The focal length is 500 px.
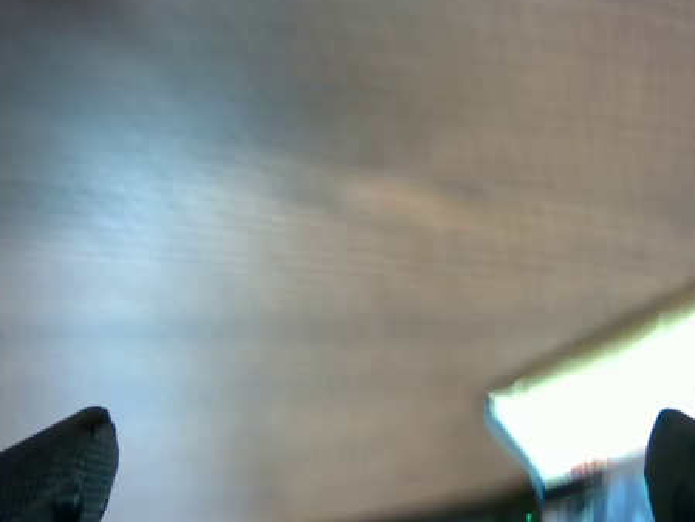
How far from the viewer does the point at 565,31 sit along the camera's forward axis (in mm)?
138

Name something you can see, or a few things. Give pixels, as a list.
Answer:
- packet [681,358]

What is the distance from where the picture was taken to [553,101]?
6.14 inches

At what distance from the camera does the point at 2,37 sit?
0.105 m

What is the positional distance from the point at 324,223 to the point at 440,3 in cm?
7.5

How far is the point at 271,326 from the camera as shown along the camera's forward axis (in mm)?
203

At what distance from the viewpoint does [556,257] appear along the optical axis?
22.4 centimetres

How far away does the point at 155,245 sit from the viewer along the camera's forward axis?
0.512ft

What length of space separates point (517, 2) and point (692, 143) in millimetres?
113

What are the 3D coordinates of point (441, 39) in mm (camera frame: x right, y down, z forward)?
(25, -58, 130)

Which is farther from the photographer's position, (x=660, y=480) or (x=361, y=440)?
(x=361, y=440)

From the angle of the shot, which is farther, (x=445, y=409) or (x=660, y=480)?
(x=445, y=409)

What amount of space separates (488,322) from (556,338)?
0.065 metres

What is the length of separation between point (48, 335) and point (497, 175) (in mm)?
162

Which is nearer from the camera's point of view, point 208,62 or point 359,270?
point 208,62

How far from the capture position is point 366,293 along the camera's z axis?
20.5 cm

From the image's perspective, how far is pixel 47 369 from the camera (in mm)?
185

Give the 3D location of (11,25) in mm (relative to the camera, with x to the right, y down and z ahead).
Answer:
(-68, -47, 103)
